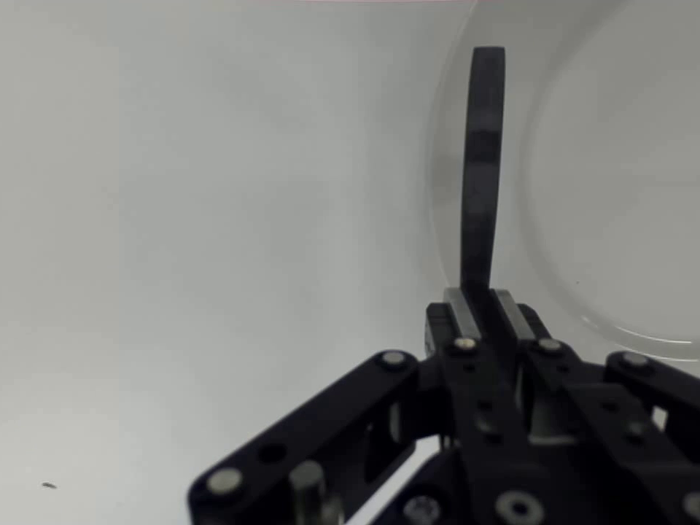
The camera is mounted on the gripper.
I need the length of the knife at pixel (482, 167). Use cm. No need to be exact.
8 cm

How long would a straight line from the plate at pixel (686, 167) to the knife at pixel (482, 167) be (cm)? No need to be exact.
11 cm

